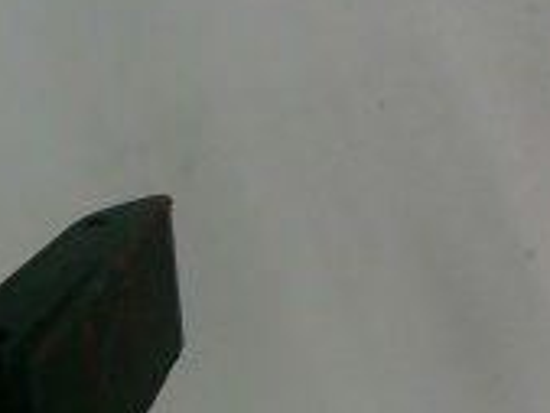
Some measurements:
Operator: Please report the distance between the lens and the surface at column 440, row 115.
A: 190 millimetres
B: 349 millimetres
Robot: A
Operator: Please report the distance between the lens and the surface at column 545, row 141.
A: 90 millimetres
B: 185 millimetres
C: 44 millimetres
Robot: B
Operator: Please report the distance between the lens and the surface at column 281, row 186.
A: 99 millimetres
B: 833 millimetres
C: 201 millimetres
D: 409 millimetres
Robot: C
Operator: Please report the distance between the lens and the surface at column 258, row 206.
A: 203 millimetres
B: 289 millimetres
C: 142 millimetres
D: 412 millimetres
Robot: A
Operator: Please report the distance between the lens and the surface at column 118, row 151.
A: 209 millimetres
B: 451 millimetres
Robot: A
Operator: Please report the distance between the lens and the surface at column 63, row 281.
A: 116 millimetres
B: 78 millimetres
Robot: B
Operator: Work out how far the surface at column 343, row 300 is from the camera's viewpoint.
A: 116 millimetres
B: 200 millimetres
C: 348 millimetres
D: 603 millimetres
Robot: B
